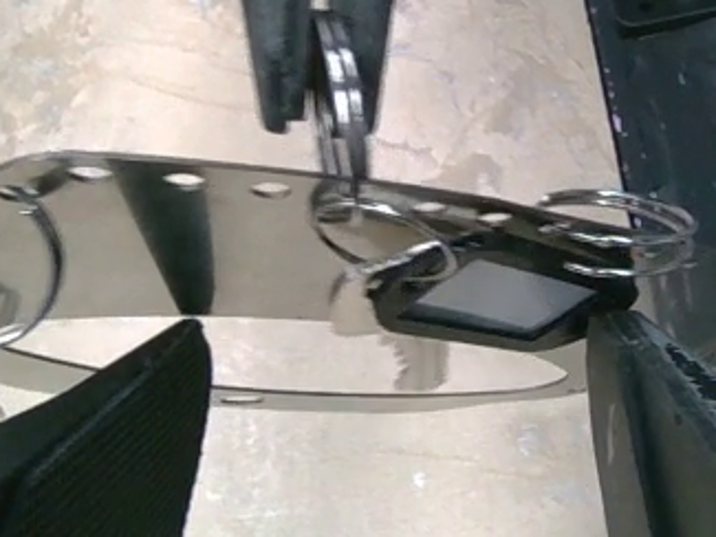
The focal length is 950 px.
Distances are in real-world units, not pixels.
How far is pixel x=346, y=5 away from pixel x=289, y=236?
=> The estimated distance from pixel x=289, y=236 to pixel x=346, y=5 is 3.3 centimeters.
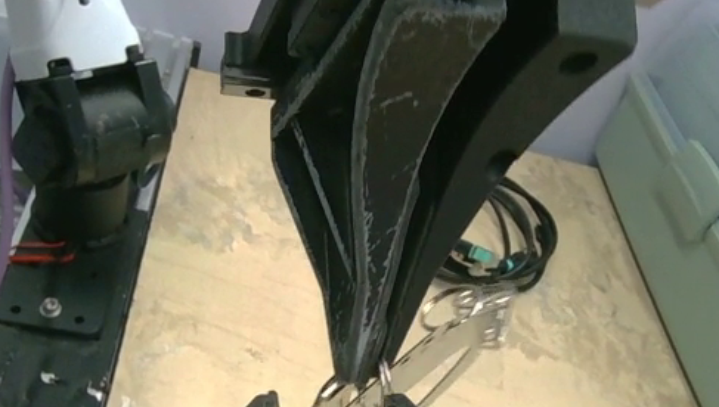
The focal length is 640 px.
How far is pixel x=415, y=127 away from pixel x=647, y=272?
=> The estimated distance from pixel x=647, y=272 to pixel x=415, y=127 is 59.1 centimeters.
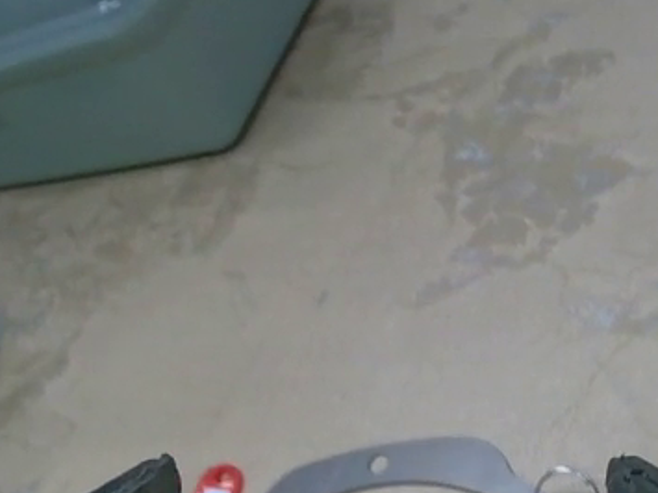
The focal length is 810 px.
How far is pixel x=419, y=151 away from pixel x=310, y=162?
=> The estimated distance from pixel x=310, y=162 to pixel x=419, y=151 is 7.5 centimeters.
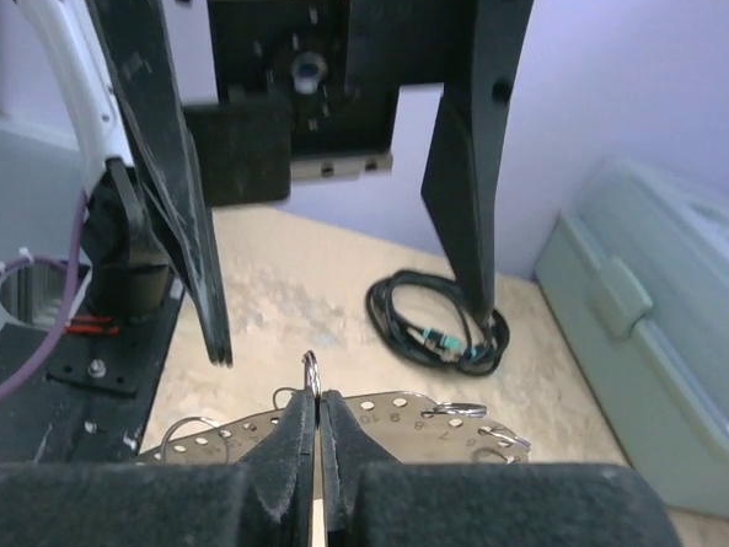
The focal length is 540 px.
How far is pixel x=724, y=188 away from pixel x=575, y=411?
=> The estimated distance from pixel x=575, y=411 to pixel x=724, y=188 is 43.1 centimeters.
